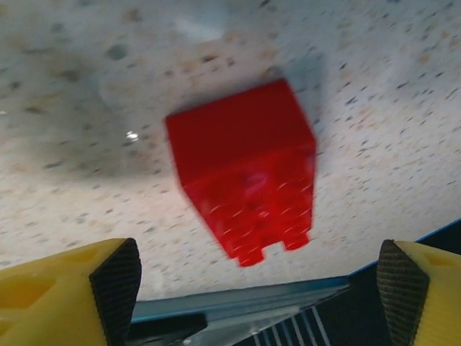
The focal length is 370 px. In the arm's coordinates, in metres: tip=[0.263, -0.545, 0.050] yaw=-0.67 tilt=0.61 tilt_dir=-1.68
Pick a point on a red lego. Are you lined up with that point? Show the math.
Red lego: pixel (244, 148)
Going straight down, the gripper lands at: (245, 220)
Error right in the image ≈ 0.003 m
Error up in the image ≈ 0.025 m
Image right, in the arm's axes = (cos(yaw), sin(yaw)) = (cos(-0.67), sin(-0.67)) = (0.784, -0.621)
Image up, in the arm's axes = (-sin(yaw), cos(yaw)) = (0.621, 0.784)
Move = error right · image right + error up · image up = 0.003 · (0.784, -0.621) + 0.025 · (0.621, 0.784) = (0.018, 0.018) m
Goal = tip + move = (0.263, -0.545) + (0.018, 0.018) = (0.281, -0.527) m
Length of the move = √(0.018² + 0.018²) = 0.025 m
Lined up (within 0.02 m)? 0.025 ≥ 0.02, so no
